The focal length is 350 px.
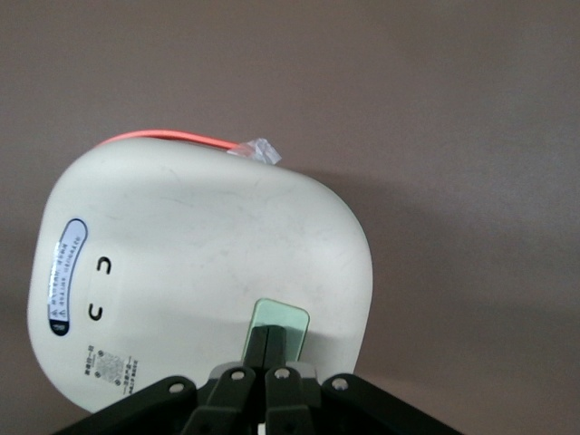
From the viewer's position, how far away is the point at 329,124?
33.1 cm

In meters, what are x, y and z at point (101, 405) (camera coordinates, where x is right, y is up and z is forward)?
(-0.100, -0.098, 0.180)

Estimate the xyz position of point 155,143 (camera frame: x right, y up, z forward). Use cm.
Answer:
(-6.9, 3.7, 17.3)

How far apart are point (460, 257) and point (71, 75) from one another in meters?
0.440

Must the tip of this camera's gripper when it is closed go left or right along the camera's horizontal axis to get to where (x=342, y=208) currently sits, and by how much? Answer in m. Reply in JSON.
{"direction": "right", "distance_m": 0.033}

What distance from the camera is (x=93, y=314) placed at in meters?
0.174

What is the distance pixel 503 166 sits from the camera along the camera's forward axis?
1.011ft

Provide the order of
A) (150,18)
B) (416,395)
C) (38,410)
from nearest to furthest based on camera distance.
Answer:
1. (416,395)
2. (150,18)
3. (38,410)

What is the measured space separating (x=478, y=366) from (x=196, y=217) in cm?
30.1

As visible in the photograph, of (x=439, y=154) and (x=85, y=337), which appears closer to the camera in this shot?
(x=85, y=337)

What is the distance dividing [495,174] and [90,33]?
0.429 metres

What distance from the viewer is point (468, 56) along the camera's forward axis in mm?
308

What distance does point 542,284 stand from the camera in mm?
308

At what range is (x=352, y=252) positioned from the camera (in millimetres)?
161

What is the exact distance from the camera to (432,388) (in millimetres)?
327

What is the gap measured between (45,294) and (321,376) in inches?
5.76

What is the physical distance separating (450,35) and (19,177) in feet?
1.545

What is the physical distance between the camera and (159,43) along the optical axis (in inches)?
13.95

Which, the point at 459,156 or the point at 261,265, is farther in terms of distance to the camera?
the point at 459,156

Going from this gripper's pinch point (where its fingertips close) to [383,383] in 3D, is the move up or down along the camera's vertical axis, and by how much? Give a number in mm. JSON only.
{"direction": "down", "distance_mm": 106}

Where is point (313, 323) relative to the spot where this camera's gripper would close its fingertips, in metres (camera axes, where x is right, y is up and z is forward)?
(0.018, 0.006, 0.004)

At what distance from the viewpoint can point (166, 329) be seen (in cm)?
16.7

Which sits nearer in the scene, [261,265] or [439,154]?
[261,265]

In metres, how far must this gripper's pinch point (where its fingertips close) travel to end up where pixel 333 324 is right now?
0.028

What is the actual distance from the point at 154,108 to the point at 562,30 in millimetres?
381

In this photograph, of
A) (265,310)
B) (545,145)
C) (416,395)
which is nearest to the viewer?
(265,310)

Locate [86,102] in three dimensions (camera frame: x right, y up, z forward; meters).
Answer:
(-0.223, 0.124, 0.371)
